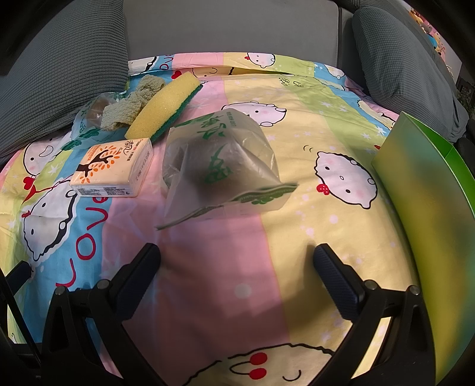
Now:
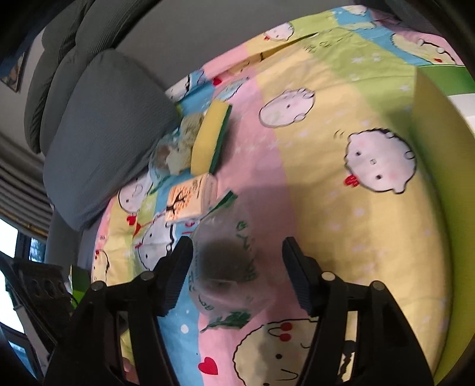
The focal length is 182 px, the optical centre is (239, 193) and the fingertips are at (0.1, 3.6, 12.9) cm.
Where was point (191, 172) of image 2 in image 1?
[127, 134]
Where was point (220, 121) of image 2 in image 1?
[190, 90]
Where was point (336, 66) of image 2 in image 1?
[306, 101]
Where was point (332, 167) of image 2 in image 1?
[302, 172]
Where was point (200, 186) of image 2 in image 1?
[136, 149]
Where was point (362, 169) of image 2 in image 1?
[332, 181]
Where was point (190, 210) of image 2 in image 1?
[111, 175]
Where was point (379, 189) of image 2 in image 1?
[349, 201]
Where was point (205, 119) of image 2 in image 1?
[173, 83]
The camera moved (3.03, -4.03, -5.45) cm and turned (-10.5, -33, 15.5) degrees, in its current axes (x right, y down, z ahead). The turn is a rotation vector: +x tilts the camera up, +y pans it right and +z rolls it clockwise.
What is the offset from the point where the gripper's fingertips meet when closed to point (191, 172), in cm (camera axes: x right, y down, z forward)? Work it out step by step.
Match in image 1: (127, 134)
Lens distortion: noticeable, but triangulation still works here
Corrected for the turn = (127, 134) rotated by (10.5, 33, -15.5) degrees = (226, 124)
Parallax in y = 124 − 172 = -48 px
Pixels from centre = 124 − 193 = -69 px
Depth = (focal length × move down − pixels from centre × move ahead) / parallax = (182 × (-4.03) − (-69) × (-5.45)) / (-48) = (-733.46 − 376.05) / (-48) = -1109.51 / (-48) = 23.1 cm
Right of the camera = (x − centre x) × depth / focal length = (191 − 239) × 23.1 / 182 = -6.1 cm
Down from the camera = (y − centre y) × depth / focal length = (172 − 193) × 23.1 / 182 = -2.7 cm
Offset = (right, down, depth) − fingertips = (-6.1, -2.7, 23.1) − (0.1, 3.6, 12.9) = (-6.2, -6.3, 10.2) cm
Between the fingers? no
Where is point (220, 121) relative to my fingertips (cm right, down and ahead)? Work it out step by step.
Match in image 1: (190, 90)
Lens distortion: too large to triangulate
Depth ≈ 19.9 cm
Right of the camera ≈ -2.1 cm
Down from the camera ≈ -8.3 cm
Offset = (right, down, depth) − fingertips = (-2.1, -8.3, 19.9) − (0.1, 3.6, 12.9) = (-2.2, -11.9, 7.0) cm
Between the fingers? no
